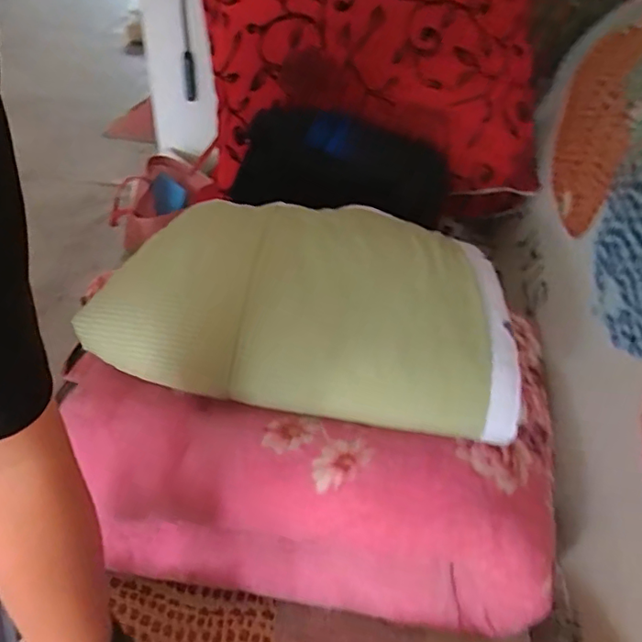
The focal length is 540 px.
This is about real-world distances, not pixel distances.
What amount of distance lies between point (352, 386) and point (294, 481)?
0.106m

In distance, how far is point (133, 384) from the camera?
569 millimetres

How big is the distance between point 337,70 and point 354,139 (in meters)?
0.117

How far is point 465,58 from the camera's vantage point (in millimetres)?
928

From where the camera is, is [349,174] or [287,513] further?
[349,174]

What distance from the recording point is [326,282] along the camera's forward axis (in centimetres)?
57.8

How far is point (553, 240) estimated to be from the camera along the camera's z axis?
864 millimetres

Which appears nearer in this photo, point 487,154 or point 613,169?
point 613,169

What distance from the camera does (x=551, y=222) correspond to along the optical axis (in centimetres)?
87.7

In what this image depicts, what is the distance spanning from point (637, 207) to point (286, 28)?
0.645 metres

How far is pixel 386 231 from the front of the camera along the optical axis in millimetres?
656

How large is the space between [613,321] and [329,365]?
1.145ft

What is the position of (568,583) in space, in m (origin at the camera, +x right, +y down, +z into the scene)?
(0.269, 0.286, 0.588)

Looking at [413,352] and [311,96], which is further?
[311,96]

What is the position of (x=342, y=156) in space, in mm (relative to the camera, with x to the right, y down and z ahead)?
(35, -264, 864)

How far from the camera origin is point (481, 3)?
89.0cm

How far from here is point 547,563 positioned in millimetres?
509

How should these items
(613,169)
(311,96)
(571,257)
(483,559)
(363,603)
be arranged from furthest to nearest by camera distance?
(311,96) > (571,257) > (613,169) > (363,603) > (483,559)

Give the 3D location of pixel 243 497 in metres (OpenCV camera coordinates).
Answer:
(-0.073, 0.166, 0.509)

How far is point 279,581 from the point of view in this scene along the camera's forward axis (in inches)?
21.98

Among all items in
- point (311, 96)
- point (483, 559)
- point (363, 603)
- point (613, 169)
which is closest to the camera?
point (483, 559)

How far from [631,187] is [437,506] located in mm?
448

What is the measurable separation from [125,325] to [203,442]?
0.147m
